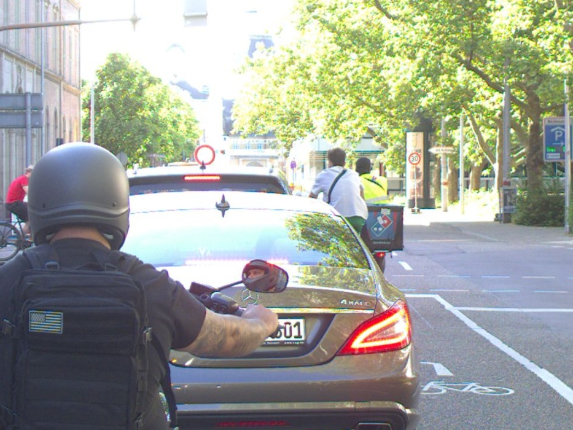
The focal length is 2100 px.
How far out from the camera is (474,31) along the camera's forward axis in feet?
238

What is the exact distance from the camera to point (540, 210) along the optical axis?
71258 mm

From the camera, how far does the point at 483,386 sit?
607 inches

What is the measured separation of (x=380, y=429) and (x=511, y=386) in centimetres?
591

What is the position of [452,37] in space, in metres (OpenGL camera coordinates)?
(5.66, 6.00, -71.41)

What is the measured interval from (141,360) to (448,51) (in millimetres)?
68062

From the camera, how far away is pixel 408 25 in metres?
75.5

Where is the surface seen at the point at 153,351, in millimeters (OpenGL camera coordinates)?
(-317, -322, -4991)

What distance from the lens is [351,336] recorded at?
972 centimetres

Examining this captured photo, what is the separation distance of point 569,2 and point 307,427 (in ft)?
159

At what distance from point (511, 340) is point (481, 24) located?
5009 centimetres

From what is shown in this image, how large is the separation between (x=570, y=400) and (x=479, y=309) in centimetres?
1017

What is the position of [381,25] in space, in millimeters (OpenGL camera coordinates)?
(3490, 6898, -77191)

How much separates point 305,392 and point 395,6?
67.9m

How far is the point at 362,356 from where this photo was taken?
947 cm

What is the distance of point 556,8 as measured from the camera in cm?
5656

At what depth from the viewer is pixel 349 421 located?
9.64m

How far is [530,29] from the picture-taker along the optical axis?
194ft
